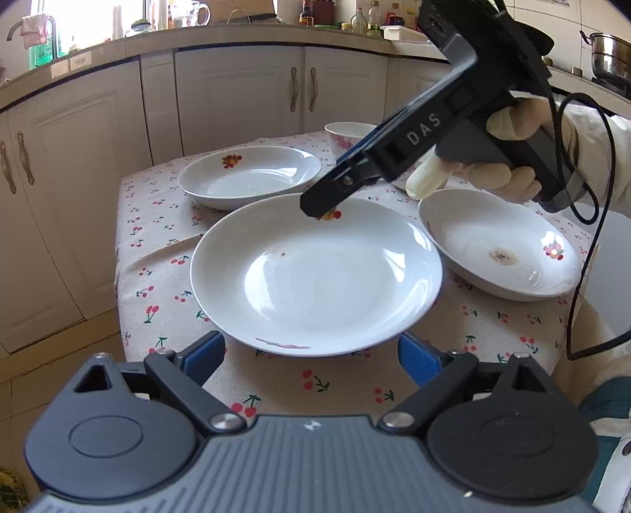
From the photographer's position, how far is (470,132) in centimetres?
14.0

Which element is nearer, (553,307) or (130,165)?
(553,307)

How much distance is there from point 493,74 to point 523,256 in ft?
0.706

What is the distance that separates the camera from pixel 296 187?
303 mm

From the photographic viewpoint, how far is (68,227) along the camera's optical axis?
573 millimetres

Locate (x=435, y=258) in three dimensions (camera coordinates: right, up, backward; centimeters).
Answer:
(8.2, 0.5, -18.6)

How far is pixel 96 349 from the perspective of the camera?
0.768 m

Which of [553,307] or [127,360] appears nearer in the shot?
[127,360]

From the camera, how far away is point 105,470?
36mm

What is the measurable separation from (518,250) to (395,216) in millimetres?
151

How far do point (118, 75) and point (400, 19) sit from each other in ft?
3.928

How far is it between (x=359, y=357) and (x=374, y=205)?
0.139 meters

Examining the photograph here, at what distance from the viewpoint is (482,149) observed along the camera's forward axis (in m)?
0.147

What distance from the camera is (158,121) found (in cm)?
60.0

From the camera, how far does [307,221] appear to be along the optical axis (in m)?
0.266

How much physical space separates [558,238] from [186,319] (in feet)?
1.204

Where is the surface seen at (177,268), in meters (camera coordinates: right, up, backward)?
(-0.120, -0.003, -0.241)

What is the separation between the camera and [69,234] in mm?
583

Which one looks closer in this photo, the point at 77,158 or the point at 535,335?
the point at 535,335

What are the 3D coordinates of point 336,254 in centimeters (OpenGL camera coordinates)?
(2.0, 0.9, -24.5)

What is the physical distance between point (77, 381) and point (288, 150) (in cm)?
39.6

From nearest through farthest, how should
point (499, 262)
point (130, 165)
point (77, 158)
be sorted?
1. point (499, 262)
2. point (77, 158)
3. point (130, 165)

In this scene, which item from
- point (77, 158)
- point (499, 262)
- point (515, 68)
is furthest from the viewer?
point (77, 158)
